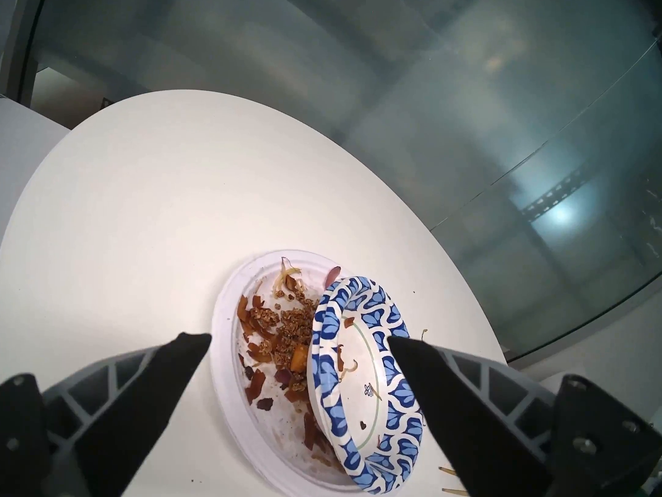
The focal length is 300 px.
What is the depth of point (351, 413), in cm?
27.3
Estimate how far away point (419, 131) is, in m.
0.817
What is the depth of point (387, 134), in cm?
83.6
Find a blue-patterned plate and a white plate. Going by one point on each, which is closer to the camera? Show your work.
Blue-patterned plate: at (366, 408), depth ≈ 28.8 cm
White plate: at (268, 438), depth ≈ 21.5 cm
Compare the depths: 21.5 < 28.8
Closer: white plate
